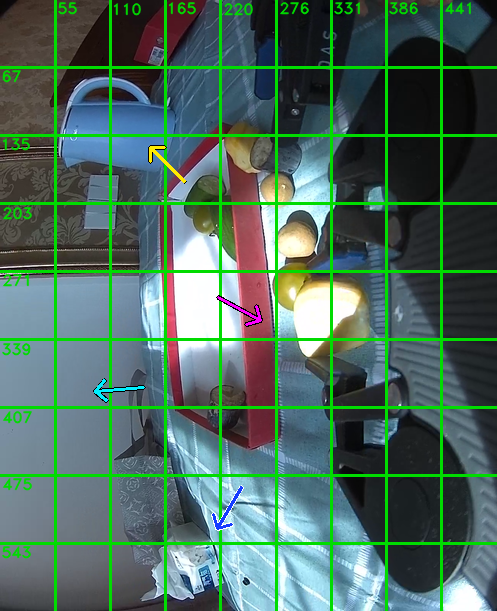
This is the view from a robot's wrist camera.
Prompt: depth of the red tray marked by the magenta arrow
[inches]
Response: 9.3 inches

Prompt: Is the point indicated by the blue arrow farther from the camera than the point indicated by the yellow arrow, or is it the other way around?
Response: The point indicated by the yellow arrow

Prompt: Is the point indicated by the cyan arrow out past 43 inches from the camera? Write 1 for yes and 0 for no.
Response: 0

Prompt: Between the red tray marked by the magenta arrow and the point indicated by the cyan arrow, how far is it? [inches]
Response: 26.3 inches

